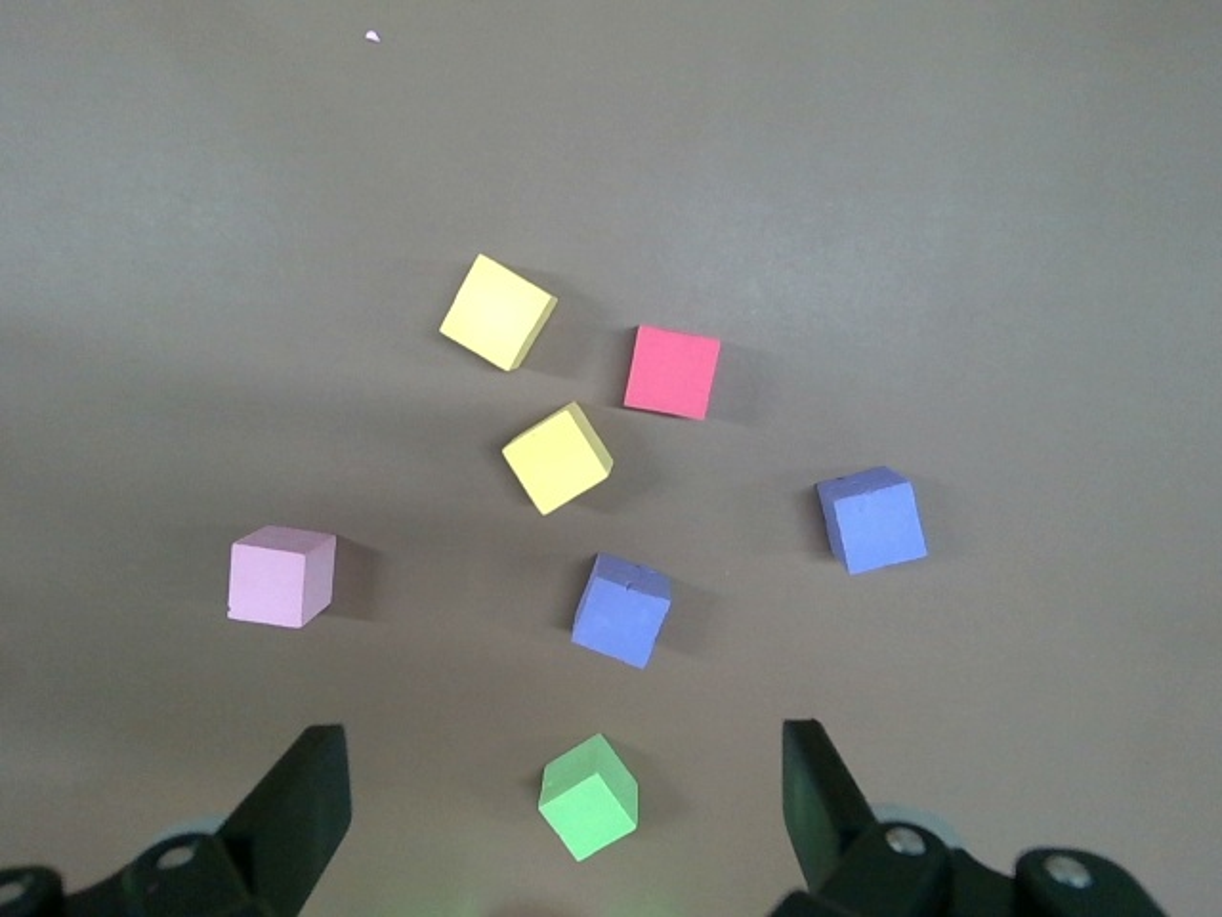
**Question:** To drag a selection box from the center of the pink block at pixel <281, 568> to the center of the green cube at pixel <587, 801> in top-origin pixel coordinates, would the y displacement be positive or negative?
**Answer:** Positive.

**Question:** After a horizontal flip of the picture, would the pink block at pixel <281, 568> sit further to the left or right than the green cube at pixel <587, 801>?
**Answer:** Right.

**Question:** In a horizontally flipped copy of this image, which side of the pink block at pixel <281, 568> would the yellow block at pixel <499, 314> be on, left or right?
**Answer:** Left.

